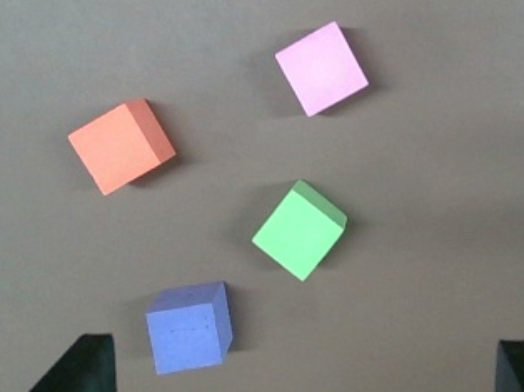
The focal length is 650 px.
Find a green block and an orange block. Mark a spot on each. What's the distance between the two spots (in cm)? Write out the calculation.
Green block: at (302, 229), depth ≈ 57.8 cm
Orange block: at (120, 145), depth ≈ 57.0 cm
Offset across the image ≈ 17.7 cm
Depth offset = 57.8 − 57.0 = 0.8 cm
Distance = √(offset across the image² + depth offset²) = √(17.7² + 0.8²) = 17.7 cm
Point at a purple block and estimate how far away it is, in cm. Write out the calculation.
Location: (187, 321)
Edge pixels: (183, 287), (196, 367)
Size in the image = √((196 − 183)² + (367 − 287)²) = 81 px
Physical size ≈ 7.7 cm
Distance from the camera = focal length × physical size ÷ size in the image = 650 × 7.7 ÷ 81 = 61.8 cm
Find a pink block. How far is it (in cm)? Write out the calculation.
Location: (321, 67)
Edge pixels: (304, 36), (339, 101)
Size in the image = √((339 − 304)² + (101 − 36)²) = 74 px
Physical size ≈ 6.3 cm
Distance from the camera = focal length × physical size ÷ size in the image = 650 × 6.3 ÷ 74 = 55.3 cm
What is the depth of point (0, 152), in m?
0.63
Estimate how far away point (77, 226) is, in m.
0.64
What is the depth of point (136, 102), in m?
0.59
